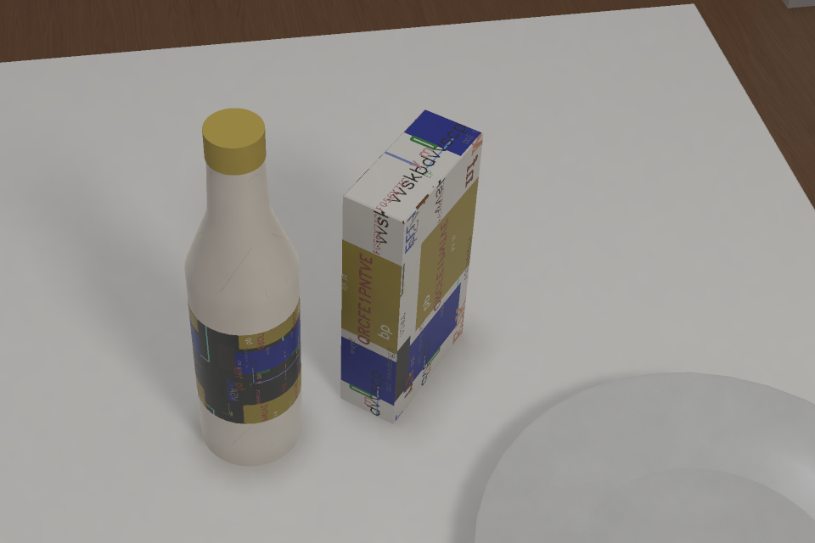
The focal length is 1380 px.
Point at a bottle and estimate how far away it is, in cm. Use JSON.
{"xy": [244, 302], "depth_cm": 70.8}
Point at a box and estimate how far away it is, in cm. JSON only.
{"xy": [407, 262], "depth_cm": 73.9}
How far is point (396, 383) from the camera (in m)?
0.806
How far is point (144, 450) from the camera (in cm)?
81.2
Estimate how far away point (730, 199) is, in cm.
98.6
